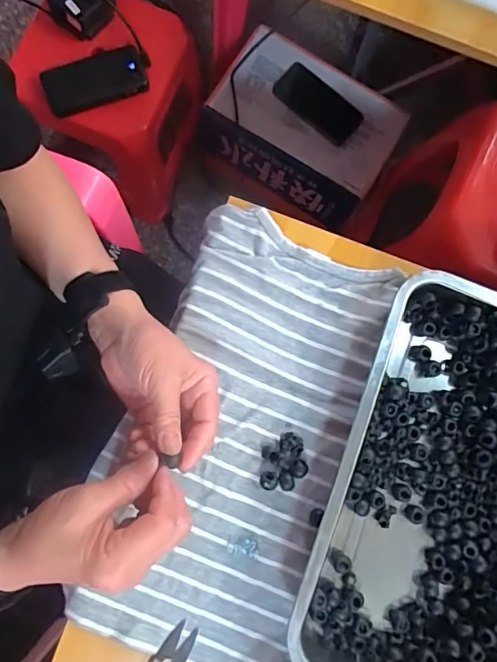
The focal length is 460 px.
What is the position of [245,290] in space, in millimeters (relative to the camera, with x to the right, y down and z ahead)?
(-4, -38, 431)

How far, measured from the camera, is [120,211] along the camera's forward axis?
1.704 ft

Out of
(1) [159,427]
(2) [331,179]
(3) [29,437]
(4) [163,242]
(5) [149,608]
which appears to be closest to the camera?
(1) [159,427]

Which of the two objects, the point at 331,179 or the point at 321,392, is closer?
the point at 321,392

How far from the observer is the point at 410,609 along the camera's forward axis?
41.1 cm

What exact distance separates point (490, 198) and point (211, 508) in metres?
0.50

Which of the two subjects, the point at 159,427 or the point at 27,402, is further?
the point at 27,402

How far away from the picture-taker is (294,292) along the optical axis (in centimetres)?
43.4

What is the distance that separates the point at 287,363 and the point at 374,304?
0.10 m

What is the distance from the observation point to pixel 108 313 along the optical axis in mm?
373

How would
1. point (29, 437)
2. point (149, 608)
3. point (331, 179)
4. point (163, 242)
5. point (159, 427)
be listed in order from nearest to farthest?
1. point (159, 427)
2. point (149, 608)
3. point (29, 437)
4. point (331, 179)
5. point (163, 242)

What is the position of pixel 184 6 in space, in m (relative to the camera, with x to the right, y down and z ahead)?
(-0.147, -0.744, 1.030)

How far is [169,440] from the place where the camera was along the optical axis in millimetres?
346

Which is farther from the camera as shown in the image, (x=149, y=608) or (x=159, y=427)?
(x=149, y=608)

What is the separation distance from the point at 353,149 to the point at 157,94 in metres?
0.36

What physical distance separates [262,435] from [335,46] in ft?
3.38

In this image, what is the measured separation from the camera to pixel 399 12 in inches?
20.79

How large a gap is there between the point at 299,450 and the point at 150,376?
6.06 inches

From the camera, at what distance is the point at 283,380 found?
0.42 metres

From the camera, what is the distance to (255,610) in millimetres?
402

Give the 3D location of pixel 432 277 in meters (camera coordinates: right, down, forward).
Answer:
(0.160, -0.047, 0.407)

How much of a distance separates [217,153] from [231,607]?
2.555 ft

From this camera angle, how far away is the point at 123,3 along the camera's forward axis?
699mm
